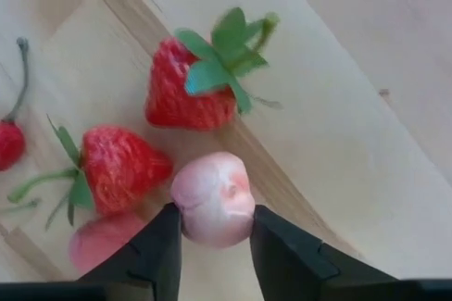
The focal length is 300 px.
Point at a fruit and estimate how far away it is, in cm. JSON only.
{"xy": [196, 92], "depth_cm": 8.2}
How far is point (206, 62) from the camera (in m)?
0.087
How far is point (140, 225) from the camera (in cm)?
11.2
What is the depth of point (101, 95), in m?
0.122
